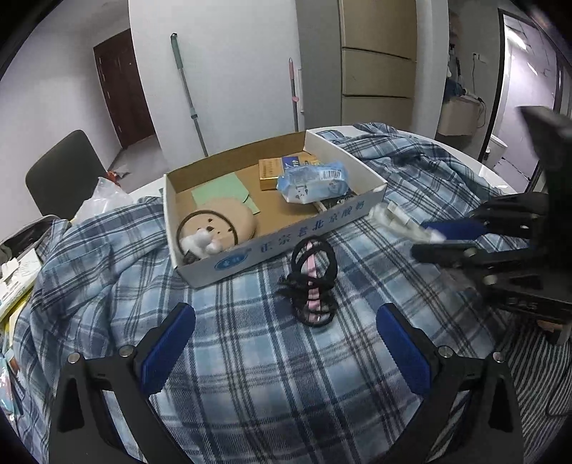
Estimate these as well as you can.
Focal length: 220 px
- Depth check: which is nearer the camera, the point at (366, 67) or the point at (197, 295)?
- The point at (197, 295).
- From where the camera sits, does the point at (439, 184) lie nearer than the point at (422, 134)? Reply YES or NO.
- YES.
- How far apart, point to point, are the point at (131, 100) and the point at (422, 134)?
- 398.5 cm.
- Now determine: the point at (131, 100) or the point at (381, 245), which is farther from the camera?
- The point at (131, 100).
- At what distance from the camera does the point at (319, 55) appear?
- 83.5 cm.
